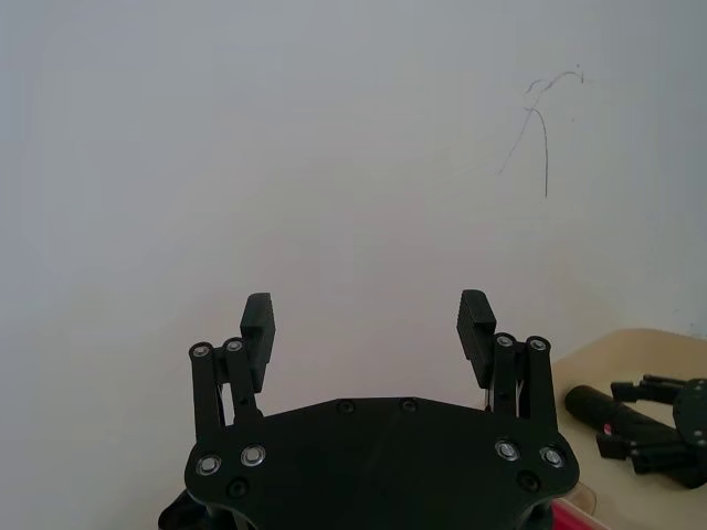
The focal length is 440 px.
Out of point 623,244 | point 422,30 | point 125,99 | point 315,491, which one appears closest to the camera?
point 315,491

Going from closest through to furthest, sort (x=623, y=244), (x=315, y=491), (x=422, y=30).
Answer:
1. (x=315, y=491)
2. (x=422, y=30)
3. (x=623, y=244)

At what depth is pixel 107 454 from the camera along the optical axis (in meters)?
0.36

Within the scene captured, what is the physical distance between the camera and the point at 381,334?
1.570ft

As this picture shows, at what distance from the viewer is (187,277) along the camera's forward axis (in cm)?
37.4

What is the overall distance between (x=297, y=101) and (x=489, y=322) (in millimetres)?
278

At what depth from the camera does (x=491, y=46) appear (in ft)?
1.43

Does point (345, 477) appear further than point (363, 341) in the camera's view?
No

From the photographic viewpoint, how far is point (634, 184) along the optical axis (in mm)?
583

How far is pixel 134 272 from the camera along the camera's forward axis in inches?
14.00

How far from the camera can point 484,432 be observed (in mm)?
114

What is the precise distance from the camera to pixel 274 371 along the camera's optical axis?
16.89 inches

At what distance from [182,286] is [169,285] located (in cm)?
1.1

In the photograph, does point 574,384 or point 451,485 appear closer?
point 451,485

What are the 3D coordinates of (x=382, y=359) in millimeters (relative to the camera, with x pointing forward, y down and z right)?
(493, 114, 31)

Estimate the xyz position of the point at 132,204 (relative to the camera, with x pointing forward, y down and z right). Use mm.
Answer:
(339, -42, -175)

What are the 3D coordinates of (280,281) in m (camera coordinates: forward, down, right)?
(0.412, 0.021, -0.071)

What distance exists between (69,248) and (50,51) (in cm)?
13.9

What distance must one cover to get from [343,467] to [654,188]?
0.67 meters

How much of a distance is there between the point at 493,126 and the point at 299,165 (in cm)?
21.6

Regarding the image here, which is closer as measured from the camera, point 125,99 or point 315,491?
point 315,491

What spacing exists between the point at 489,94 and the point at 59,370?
1.532ft

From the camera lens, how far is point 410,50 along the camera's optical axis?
0.40 meters
